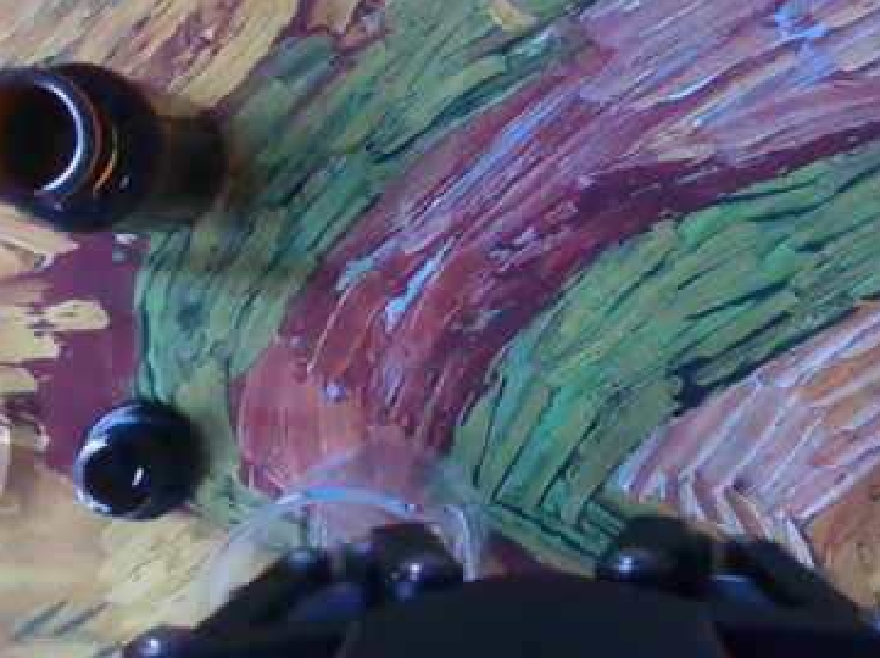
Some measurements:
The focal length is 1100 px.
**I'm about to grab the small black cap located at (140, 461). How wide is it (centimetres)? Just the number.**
4.3

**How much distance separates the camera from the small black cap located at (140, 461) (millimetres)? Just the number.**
409

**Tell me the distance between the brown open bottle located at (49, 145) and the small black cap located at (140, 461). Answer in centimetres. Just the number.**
13.2

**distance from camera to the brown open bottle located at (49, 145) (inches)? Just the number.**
13.4

